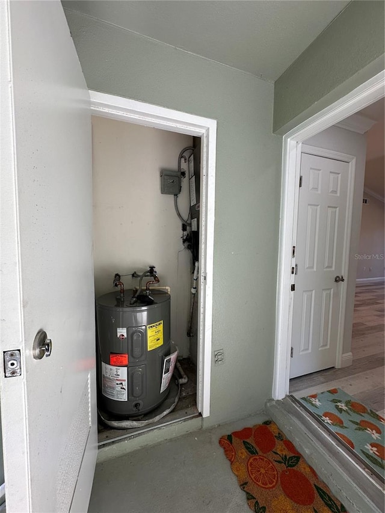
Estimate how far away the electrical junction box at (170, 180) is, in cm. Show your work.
Opposite edges: (170, 169), (170, 195)
Actual size ≈ 24.7 cm
Size in pixels = 195 - 169 = 26 px
Focal length ≈ 210 px
Depth = focal length · actual size / size in pixels = 210 · 24.7 / 26 = 199.5 cm
